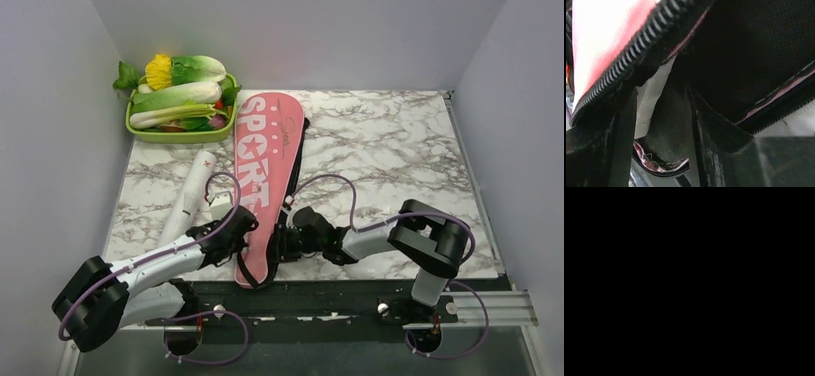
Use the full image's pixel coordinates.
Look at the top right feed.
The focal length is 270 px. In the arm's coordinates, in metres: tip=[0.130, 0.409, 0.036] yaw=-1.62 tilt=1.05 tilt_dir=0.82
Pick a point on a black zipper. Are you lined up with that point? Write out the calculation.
Black zipper: pixel (682, 9)
Spot straight below the gripper: (684, 85)
Gap right in the image ≈ 0.062 m
Gap up in the image ≈ 0.053 m
Image right, in the arm's axes = (cos(yaw), sin(yaw)) = (cos(-1.62), sin(-1.62)) = (-0.049, -0.999)
Image up, in the arm's axes = (-sin(yaw), cos(yaw)) = (0.999, -0.049)
Move = gap right × image right + gap up × image up = 0.062 × (-0.049, -0.999) + 0.053 × (0.999, -0.049) = (0.050, -0.065) m
Goal = tip + move = (0.130, 0.409) + (0.050, -0.065) = (0.180, 0.344) m
Length of the move = √(0.050² + (-0.065)²) = 0.082 m
Lined up (within 0.02 m)? 0.082 ≥ 0.02, so no
